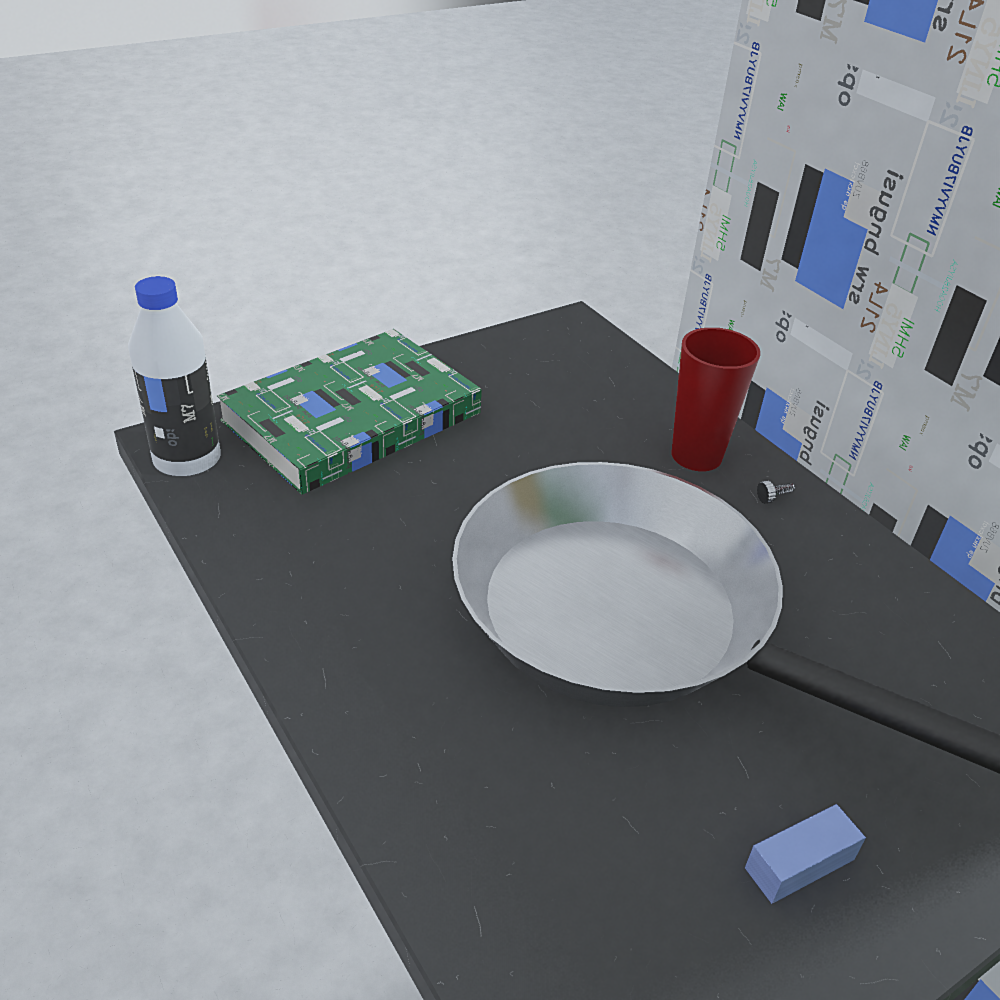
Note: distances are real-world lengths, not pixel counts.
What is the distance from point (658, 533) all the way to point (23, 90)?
13.441ft

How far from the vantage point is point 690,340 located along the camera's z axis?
85.8cm

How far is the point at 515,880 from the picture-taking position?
586mm

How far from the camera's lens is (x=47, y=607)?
1883mm

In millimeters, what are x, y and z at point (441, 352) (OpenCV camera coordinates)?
(-60, -151, 1026)

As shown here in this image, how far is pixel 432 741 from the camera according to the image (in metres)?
0.66

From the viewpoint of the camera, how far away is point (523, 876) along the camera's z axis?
588mm

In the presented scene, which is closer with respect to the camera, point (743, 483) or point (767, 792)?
point (767, 792)

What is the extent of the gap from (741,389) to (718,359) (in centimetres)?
5.2

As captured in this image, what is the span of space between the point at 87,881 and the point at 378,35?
170.90 inches

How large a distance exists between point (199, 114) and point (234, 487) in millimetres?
3504

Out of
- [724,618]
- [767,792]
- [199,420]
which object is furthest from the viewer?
[199,420]

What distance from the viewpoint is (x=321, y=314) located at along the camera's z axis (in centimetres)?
276.3

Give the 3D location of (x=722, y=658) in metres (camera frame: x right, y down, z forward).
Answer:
(0.160, 0.114, 0.720)

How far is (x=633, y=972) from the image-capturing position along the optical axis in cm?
54.8

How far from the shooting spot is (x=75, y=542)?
2.02m

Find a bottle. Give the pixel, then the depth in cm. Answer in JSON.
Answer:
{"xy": [172, 382], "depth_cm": 79.4}

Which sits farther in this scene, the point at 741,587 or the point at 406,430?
the point at 406,430

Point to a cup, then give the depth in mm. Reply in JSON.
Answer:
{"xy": [710, 394], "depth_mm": 836}
